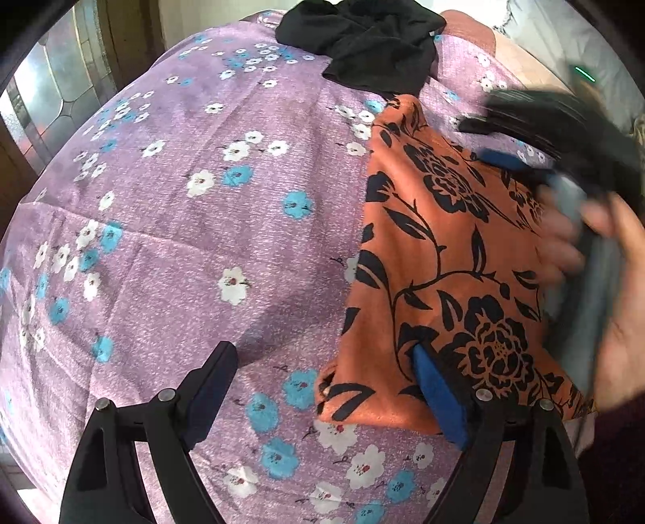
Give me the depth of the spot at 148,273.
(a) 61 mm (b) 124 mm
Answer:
b
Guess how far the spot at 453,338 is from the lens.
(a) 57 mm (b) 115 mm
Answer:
b
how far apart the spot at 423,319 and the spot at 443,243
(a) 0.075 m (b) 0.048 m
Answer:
b
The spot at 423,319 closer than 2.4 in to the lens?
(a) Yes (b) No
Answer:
b
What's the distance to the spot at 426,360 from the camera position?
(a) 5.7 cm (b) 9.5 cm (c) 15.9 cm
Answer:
b
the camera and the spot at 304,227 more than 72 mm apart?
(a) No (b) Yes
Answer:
b
